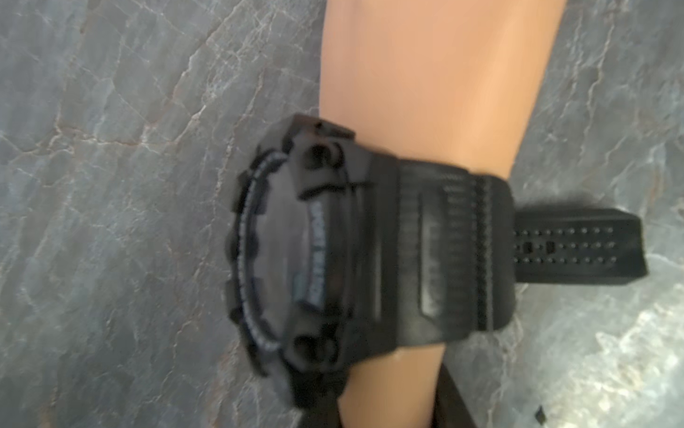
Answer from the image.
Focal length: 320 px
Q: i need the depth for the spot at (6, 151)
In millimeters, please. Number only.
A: 219
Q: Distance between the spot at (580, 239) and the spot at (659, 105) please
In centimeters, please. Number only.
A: 5.1
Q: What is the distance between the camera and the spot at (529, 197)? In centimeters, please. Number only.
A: 10.5
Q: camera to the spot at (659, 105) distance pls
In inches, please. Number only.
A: 3.6
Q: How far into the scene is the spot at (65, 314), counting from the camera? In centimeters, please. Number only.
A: 19.3
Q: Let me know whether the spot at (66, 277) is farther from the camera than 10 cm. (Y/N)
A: Y.
